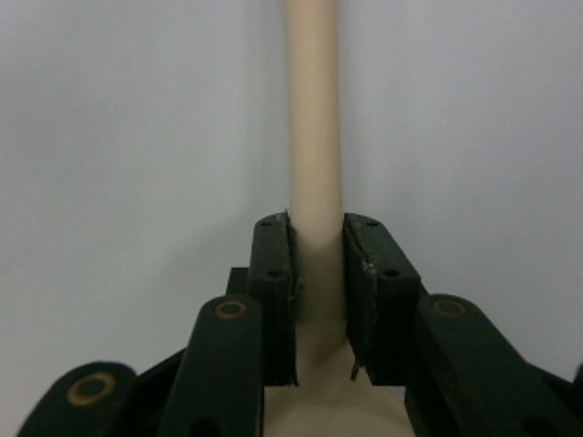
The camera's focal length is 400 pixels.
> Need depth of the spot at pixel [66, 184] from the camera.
4 inches
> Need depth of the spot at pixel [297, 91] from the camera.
4 inches
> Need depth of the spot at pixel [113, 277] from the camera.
4 inches
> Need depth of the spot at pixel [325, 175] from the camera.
4 inches
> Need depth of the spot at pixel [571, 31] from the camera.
5 inches
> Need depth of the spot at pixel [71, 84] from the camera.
4 inches
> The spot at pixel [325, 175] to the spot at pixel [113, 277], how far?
3 inches
